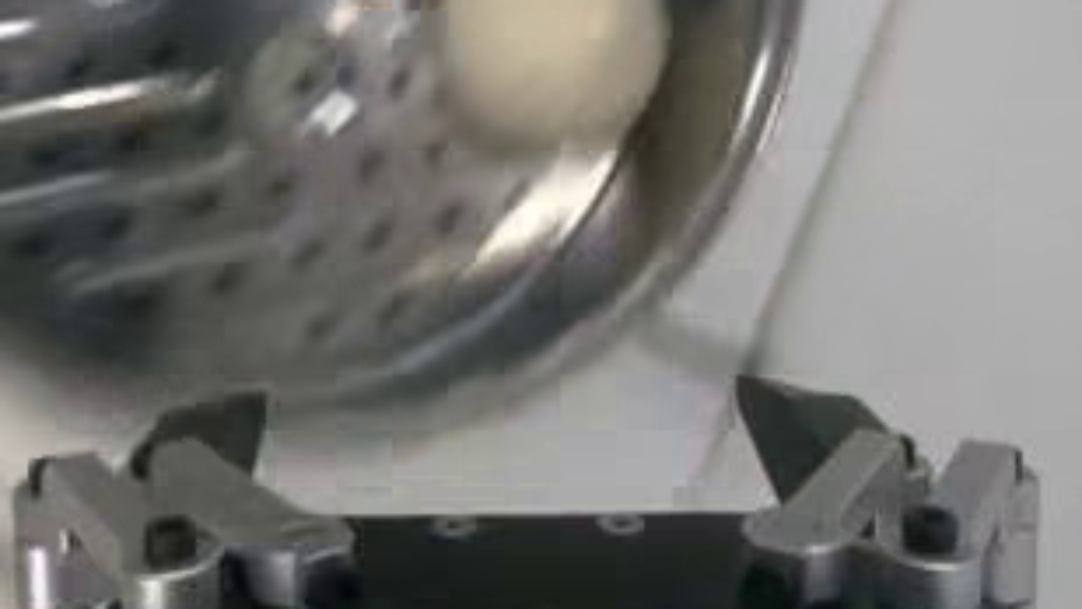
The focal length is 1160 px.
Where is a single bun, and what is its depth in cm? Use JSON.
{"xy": [555, 29], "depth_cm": 34.1}
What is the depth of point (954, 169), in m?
0.541
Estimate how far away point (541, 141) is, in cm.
35.7
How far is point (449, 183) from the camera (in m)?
0.375
